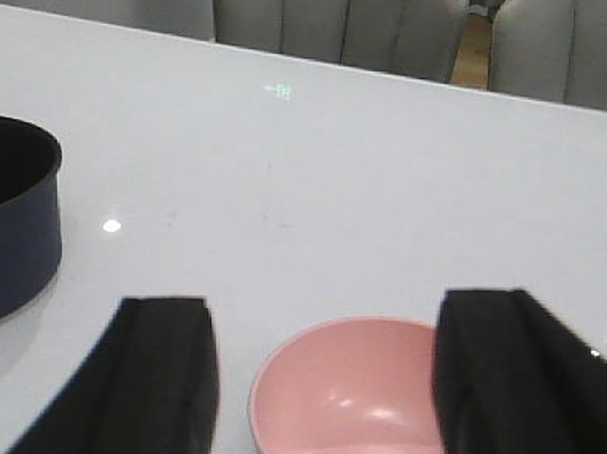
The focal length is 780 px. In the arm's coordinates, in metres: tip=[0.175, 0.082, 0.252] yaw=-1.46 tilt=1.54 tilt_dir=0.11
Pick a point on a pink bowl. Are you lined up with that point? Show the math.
Pink bowl: at (340, 416)
Spot straight below the gripper: below the image
Error right in the image ≈ 0.015 m
Error up in the image ≈ 0.232 m
Image right, in the arm's axes = (cos(yaw), sin(yaw)) = (cos(-1.46), sin(-1.46)) = (0.111, -0.994)
Image up, in the arm's axes = (-sin(yaw), cos(yaw)) = (0.994, 0.111)
Move = error right × image right + error up × image up = 0.015 × (0.111, -0.994) + 0.232 × (0.994, 0.111) = (0.232, 0.011) m
Goal = tip + move = (0.175, 0.082) + (0.232, 0.011) = (0.407, 0.093) m
Length of the move = √(0.232² + 0.011²) = 0.232 m
Lined up (within 0.02 m)? 0.232 ≥ 0.02, so no
